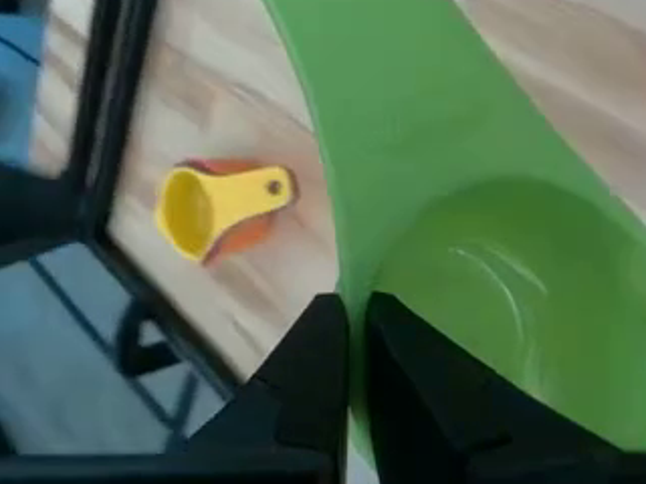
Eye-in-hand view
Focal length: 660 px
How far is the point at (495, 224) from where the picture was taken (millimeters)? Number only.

139

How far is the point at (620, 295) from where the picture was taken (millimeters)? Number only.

142

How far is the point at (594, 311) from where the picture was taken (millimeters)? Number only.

145

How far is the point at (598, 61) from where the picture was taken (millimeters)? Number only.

359

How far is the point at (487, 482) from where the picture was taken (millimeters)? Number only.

56

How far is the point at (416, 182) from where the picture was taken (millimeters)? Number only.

123

